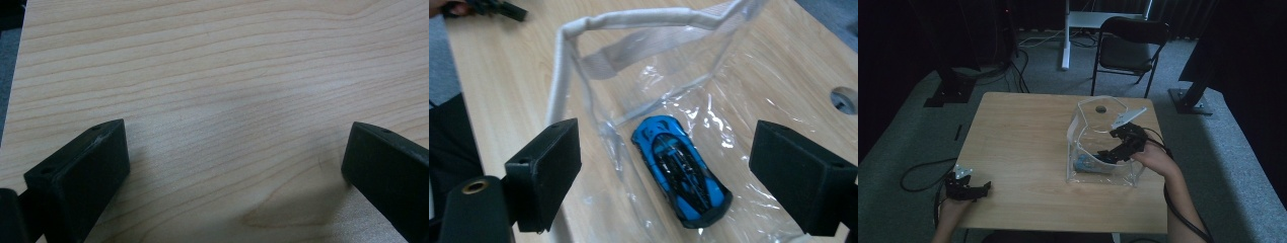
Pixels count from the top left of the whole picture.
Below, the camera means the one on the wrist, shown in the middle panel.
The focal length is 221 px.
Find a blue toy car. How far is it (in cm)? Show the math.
Position in the image: (679, 169)
Opposite edges: (643, 121), (716, 221)
Apparent size = √((716 - 643)² + (221 - 121)²) = 124 px
Real size ≈ 14.9 cm
Depth = focal length × real size / apparent size = 221 × 14.9 / 124 = 26.6 cm
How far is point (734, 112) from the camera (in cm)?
33.1
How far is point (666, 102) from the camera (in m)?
0.34
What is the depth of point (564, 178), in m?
0.08
